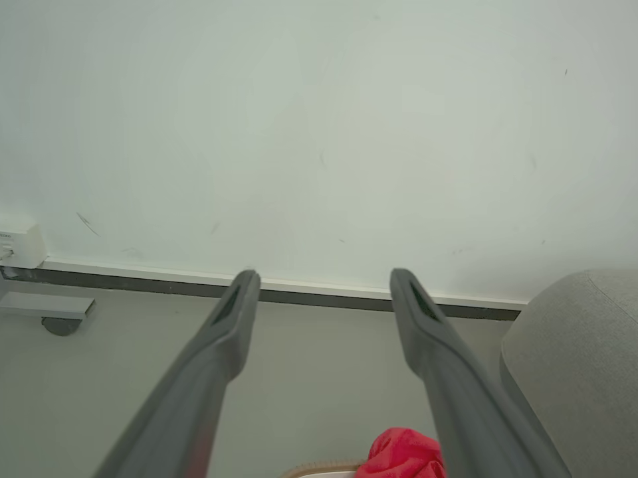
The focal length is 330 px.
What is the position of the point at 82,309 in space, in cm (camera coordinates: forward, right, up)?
(59.6, -45.0, -13.4)

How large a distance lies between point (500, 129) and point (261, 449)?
723mm

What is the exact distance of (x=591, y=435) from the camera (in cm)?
42.5

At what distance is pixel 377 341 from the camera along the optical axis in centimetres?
76.3

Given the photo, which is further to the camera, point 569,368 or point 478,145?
point 478,145

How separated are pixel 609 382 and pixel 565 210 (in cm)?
43.5

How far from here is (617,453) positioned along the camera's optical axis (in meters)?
0.388

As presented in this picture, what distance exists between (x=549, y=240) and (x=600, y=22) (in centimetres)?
44.6

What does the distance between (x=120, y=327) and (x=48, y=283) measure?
0.218 meters

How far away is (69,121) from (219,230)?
12.92 inches

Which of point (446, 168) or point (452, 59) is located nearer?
point (452, 59)

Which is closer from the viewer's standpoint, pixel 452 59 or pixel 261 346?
pixel 452 59

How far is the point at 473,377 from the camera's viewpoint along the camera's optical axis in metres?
0.064

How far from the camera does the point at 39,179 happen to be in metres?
0.617

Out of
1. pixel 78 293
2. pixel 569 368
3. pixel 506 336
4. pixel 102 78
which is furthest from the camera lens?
pixel 78 293

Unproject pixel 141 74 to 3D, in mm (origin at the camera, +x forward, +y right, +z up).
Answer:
(543, -298, 277)

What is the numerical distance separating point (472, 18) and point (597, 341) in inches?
21.23

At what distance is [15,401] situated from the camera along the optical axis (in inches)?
19.82

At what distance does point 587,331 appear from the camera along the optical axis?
0.469 m

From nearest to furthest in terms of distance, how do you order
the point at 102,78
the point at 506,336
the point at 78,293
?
1. the point at 102,78
2. the point at 506,336
3. the point at 78,293

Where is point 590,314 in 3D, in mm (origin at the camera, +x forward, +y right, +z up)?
(478, 414, -115)

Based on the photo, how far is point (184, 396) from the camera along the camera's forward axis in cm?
6.4

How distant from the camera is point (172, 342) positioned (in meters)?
0.662
